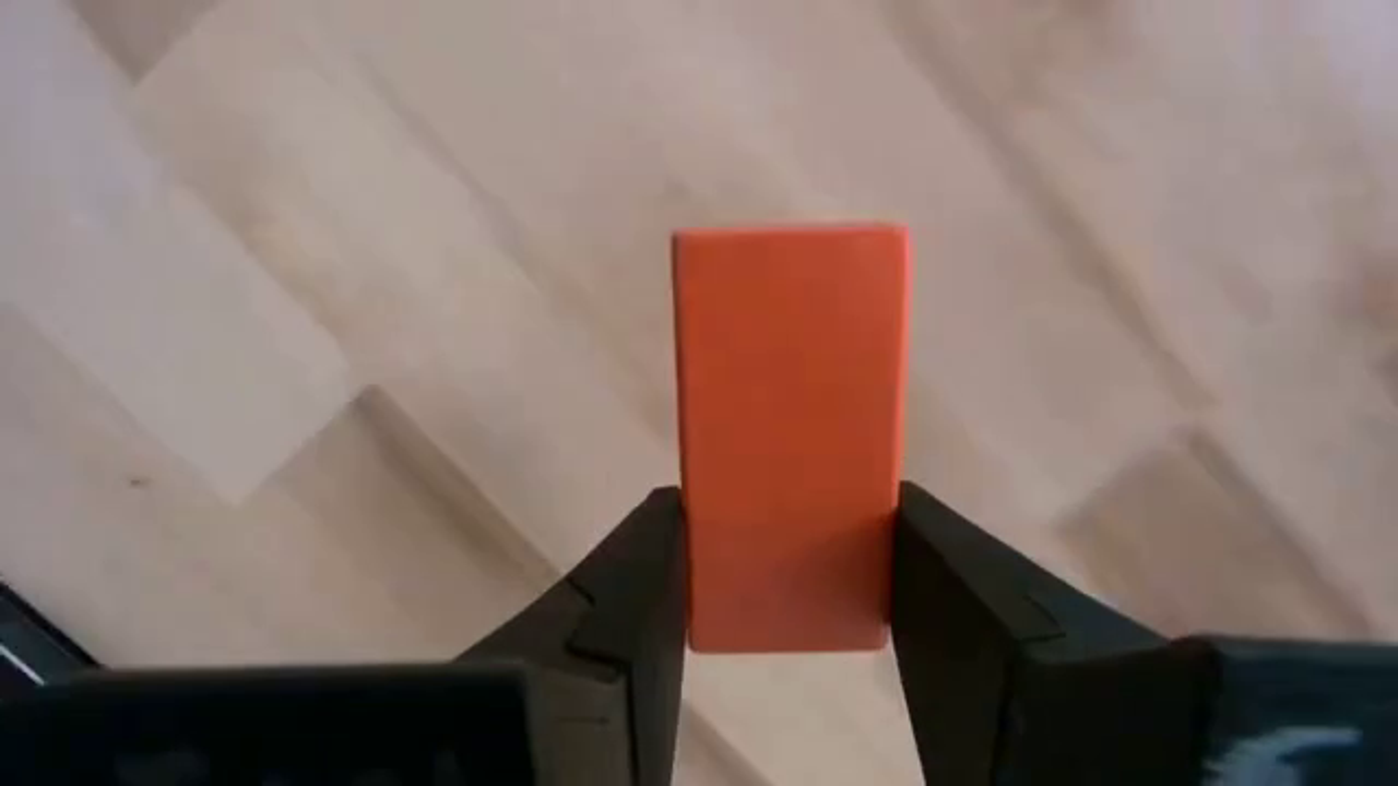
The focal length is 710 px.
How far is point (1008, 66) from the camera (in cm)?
13.6
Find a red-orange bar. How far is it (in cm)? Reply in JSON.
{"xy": [789, 291], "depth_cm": 8.8}
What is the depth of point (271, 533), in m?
0.153
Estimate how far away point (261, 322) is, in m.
0.144
